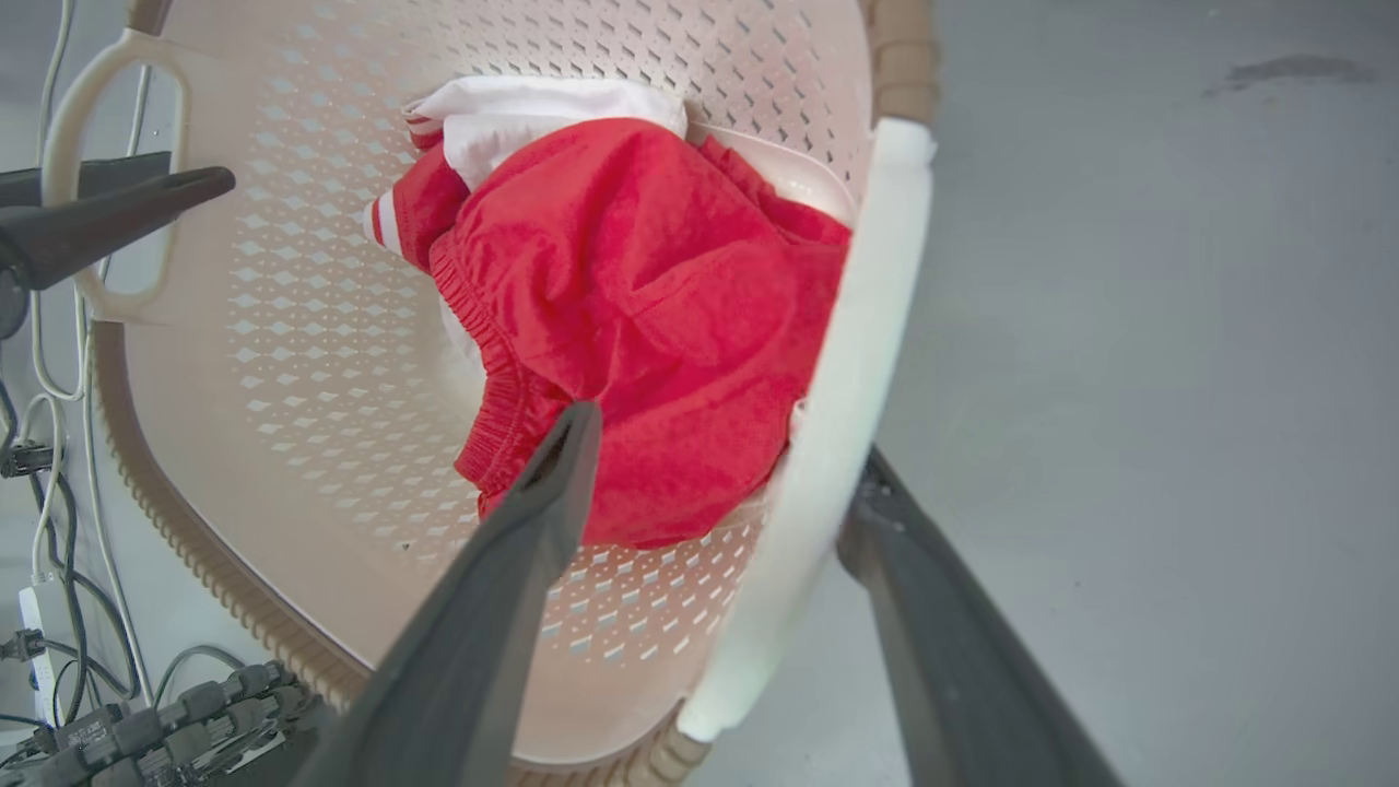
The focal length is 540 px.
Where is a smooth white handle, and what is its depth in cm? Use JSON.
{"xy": [148, 50], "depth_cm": 20.1}
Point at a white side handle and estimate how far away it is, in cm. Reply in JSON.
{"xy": [901, 211], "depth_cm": 8.9}
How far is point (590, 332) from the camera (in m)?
0.23
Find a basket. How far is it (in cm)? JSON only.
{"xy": [279, 378], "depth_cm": 26.9}
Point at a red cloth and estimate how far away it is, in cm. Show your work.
Position in the image: (638, 277)
Endpoints: (601, 120), (683, 539)
Span in the image = sqrt((683 - 601)**2 + (539 - 120)**2) = 427 px
Real span ~ 18.0 cm
Depth = focal length * real span / span in the image = 540 * 18.0 / 427 = 22.8 cm
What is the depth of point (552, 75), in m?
0.26
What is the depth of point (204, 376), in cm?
24.3
